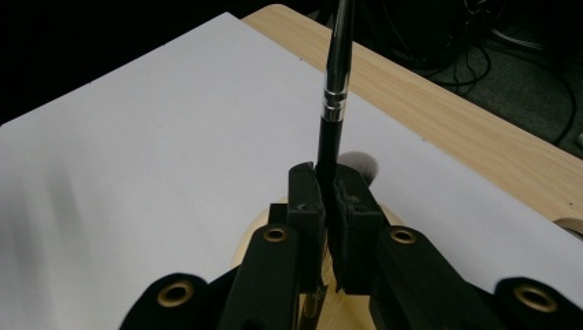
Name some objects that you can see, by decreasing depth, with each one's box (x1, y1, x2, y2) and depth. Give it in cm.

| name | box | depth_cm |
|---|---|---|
| black cable | [481, 43, 549, 70] | 138.2 |
| black cable | [488, 47, 578, 146] | 115.9 |

